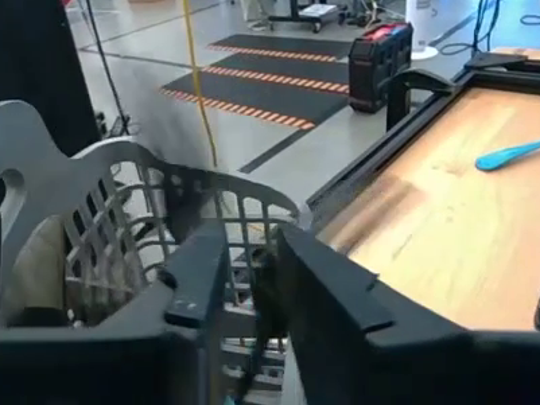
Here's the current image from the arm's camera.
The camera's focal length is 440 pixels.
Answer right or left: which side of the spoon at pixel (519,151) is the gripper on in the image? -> left
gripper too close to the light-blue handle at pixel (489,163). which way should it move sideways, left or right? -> left
